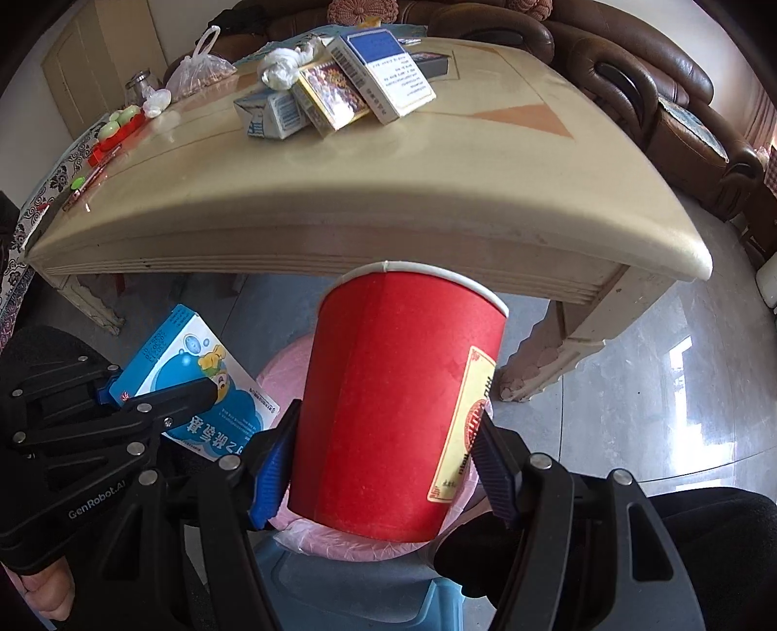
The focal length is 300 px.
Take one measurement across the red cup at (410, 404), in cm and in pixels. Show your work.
True size ~ 5.9 cm
Edge pixels: (305, 381), (478, 420)
Apparent size = sqrt((478 - 305)**2 + (420 - 381)**2) = 177 px
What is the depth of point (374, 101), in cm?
17.8
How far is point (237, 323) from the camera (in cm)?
67.8
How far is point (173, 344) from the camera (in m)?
0.114
